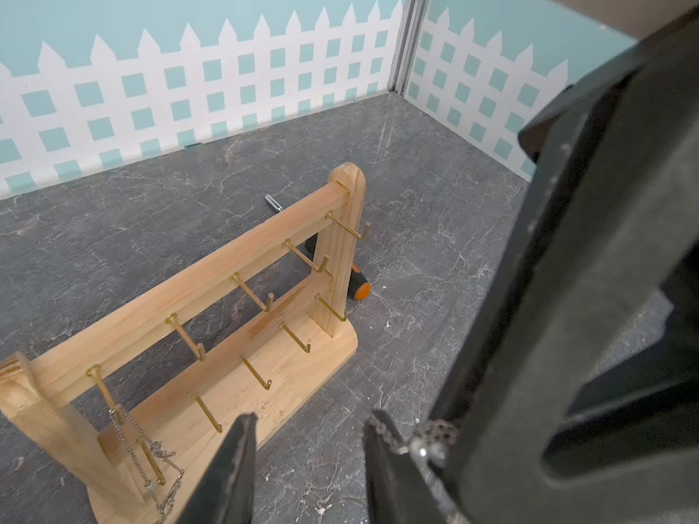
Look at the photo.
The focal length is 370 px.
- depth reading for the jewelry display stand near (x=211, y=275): 19.8 cm
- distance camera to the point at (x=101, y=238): 42.0 cm
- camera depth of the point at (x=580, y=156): 7.6 cm
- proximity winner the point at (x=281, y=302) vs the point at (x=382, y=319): The point at (x=281, y=302)
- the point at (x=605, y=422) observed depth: 7.4 cm
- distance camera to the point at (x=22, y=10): 36.5 cm
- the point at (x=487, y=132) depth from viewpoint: 73.4 cm
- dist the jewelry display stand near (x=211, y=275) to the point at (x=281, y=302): 10.7 cm
